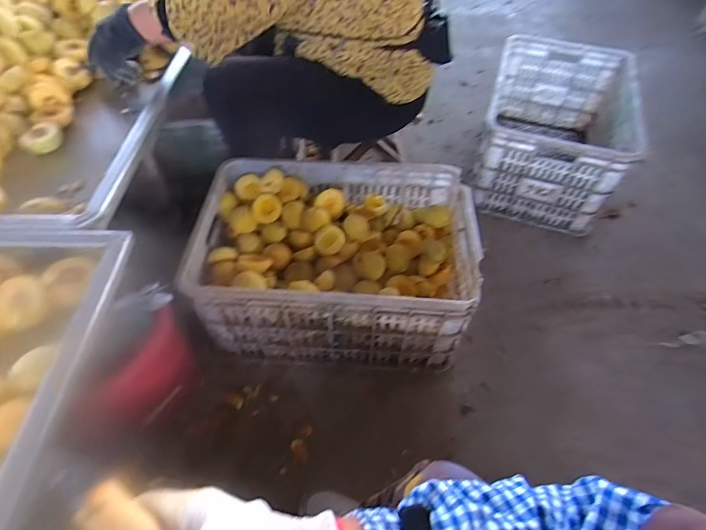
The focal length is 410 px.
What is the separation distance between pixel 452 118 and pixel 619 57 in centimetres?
51.8

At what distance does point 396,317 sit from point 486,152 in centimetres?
57.7

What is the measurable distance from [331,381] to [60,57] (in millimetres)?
836

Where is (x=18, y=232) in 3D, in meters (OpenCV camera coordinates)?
(-0.429, -0.042, 0.522)

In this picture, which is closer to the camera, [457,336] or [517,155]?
[457,336]

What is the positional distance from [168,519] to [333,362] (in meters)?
0.627

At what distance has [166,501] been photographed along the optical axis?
262 mm

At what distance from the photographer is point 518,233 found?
4.098 feet

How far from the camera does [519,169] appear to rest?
1061 mm

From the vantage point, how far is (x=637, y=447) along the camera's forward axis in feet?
2.887

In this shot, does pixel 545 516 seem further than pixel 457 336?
No

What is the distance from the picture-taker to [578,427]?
3.078 ft

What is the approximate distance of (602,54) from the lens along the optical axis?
122.0 centimetres

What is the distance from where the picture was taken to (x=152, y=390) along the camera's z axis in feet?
2.172

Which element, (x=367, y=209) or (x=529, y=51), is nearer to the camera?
(x=367, y=209)

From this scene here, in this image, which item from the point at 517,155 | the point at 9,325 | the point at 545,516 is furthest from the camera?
the point at 517,155

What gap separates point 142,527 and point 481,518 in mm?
218

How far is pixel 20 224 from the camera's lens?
0.526 m

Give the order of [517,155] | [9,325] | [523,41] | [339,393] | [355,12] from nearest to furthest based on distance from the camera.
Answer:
[9,325] → [355,12] → [339,393] → [517,155] → [523,41]

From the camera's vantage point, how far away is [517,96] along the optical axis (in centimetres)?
135.7

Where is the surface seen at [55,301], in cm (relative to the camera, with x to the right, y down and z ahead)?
(-34.6, 4.2, 47.5)

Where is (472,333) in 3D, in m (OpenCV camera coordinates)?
(0.282, 0.161, 0.955)

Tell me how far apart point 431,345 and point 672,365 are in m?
0.657
